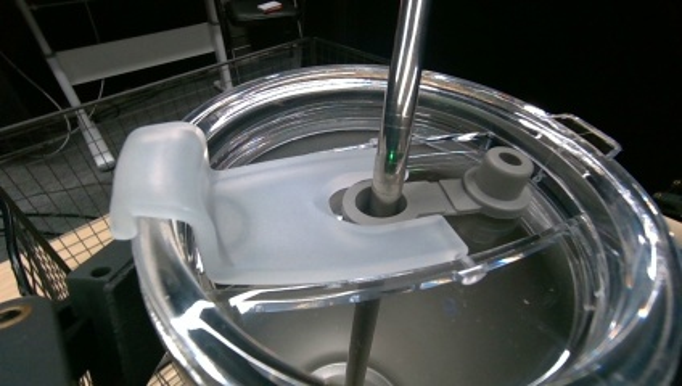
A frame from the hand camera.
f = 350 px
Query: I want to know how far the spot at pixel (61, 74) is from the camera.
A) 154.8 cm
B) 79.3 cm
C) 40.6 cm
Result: A) 154.8 cm
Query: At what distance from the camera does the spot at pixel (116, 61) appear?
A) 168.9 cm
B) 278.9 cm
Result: A) 168.9 cm
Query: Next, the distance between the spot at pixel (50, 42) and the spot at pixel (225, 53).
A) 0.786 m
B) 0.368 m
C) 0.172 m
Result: A) 0.786 m
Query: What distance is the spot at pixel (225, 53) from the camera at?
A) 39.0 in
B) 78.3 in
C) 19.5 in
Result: B) 78.3 in
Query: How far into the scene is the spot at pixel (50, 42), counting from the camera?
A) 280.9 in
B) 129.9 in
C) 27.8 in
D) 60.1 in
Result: D) 60.1 in
